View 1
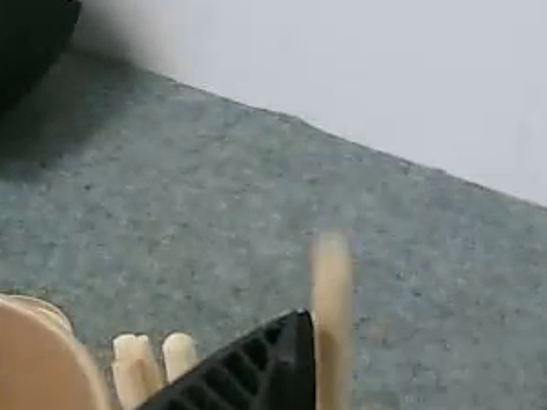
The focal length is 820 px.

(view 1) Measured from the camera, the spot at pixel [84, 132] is 587 mm away.
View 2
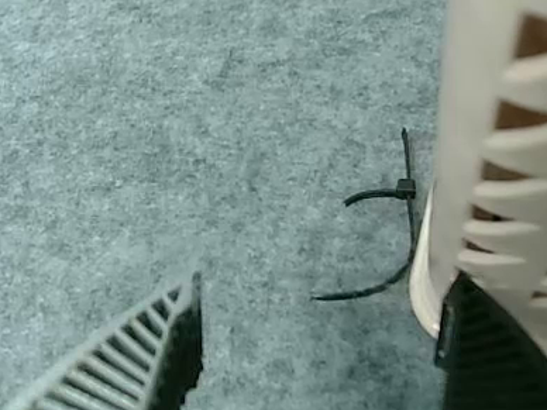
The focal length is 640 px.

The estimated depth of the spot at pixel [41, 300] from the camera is 203 mm.
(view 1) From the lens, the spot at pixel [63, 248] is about 498 mm away.
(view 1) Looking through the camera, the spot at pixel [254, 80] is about 611 mm away.
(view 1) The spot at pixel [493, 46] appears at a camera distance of 488 mm.
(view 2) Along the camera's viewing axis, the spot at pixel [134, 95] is 233 mm out.
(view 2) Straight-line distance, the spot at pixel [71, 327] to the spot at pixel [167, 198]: 51 mm.
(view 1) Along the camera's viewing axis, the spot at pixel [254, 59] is 601 mm out.
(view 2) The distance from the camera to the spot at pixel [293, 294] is 192 mm.
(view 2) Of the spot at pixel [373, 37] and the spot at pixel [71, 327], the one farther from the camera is the spot at pixel [373, 37].
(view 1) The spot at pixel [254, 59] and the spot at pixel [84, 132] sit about 128 mm from each other.
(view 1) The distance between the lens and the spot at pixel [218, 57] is 620 mm.
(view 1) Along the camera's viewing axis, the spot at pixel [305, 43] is 566 mm out.
